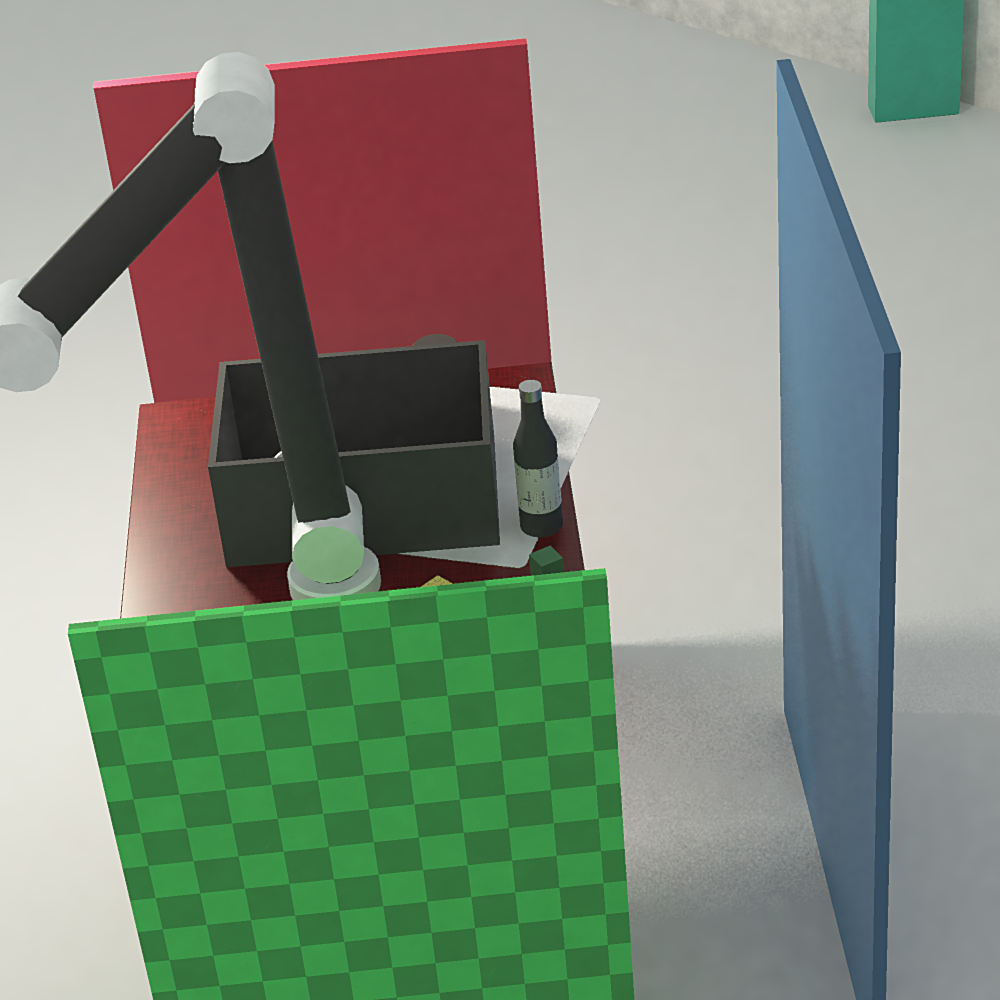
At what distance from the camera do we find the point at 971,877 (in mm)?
3845

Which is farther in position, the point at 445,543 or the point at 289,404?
the point at 445,543

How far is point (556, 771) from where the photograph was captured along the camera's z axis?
3.123m

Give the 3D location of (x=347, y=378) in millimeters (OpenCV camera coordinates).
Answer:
(-218, -174, 3498)

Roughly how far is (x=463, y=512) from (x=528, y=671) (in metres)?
0.377

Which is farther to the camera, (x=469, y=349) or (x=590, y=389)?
(x=590, y=389)

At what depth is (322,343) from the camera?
12.945 feet

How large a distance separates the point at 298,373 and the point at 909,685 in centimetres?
157.1

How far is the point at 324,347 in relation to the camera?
3.950 metres

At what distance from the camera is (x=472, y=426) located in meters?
3.554

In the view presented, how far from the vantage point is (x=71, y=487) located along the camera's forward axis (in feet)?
16.083

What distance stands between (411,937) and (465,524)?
562 millimetres

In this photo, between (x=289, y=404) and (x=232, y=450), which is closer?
(x=289, y=404)

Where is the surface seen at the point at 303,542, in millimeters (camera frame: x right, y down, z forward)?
(-258, 56, 3210)

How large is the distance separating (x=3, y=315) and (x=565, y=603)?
74.9cm

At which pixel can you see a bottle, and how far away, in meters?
(536, 467), 3.306 meters

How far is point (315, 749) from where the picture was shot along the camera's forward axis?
307.3cm

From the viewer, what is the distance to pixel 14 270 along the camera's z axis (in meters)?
5.625
